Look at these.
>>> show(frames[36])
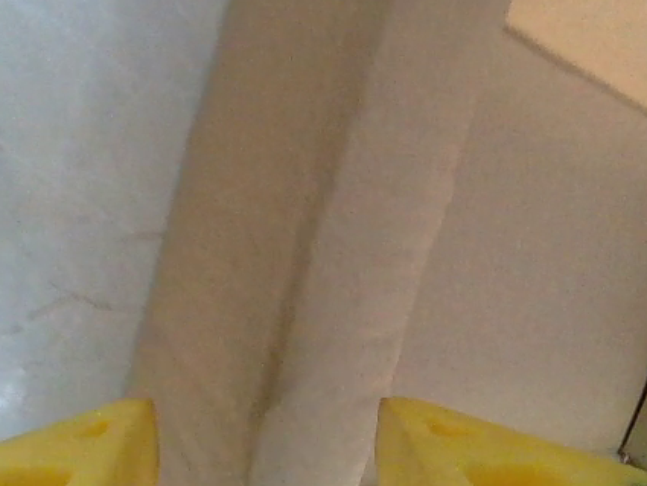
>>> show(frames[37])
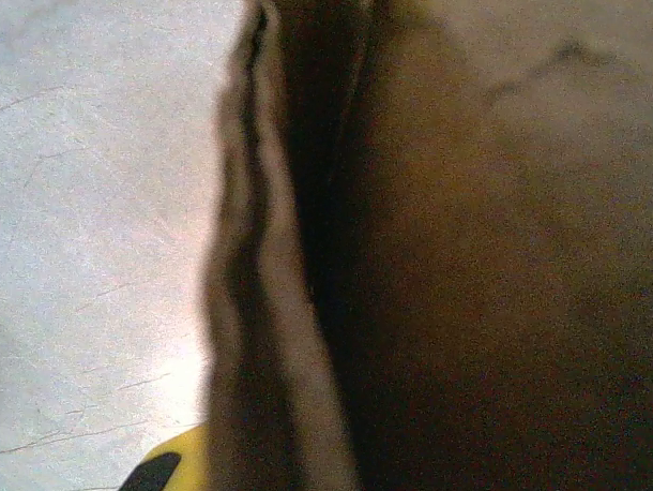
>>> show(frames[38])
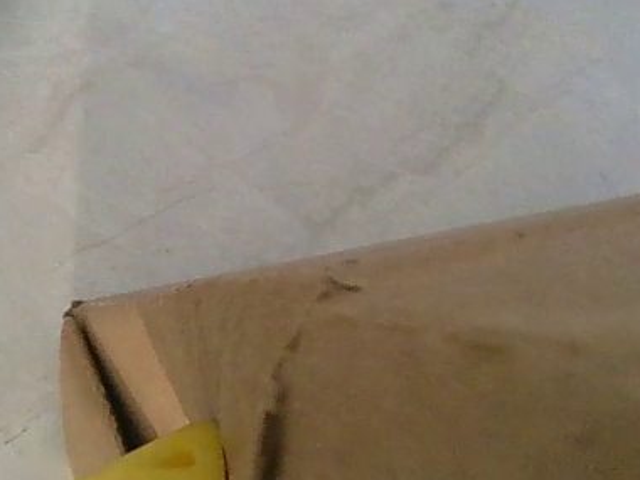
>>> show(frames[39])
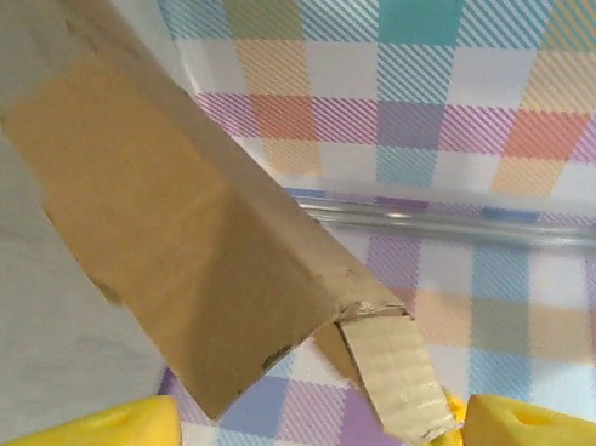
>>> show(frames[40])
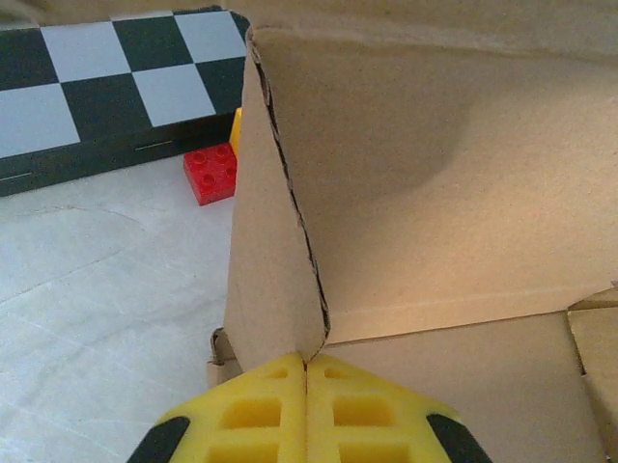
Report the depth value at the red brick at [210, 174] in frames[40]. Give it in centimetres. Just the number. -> 24.6
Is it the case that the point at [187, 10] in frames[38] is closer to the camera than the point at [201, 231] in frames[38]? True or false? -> false
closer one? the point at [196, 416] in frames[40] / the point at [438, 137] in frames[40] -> point at [196, 416] in frames[40]
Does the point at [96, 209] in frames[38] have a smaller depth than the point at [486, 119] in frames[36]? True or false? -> false
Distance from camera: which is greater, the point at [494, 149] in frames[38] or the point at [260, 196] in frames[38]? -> point at [494, 149] in frames[38]
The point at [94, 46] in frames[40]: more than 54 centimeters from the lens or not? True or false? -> false
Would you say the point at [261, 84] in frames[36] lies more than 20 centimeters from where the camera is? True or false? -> false
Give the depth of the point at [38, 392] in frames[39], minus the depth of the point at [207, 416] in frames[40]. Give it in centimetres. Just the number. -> 36.6
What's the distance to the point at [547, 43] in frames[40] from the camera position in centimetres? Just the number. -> 9.0
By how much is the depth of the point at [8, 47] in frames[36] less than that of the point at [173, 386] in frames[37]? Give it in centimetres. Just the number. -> 3.8
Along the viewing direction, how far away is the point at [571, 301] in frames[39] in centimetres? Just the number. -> 72.5
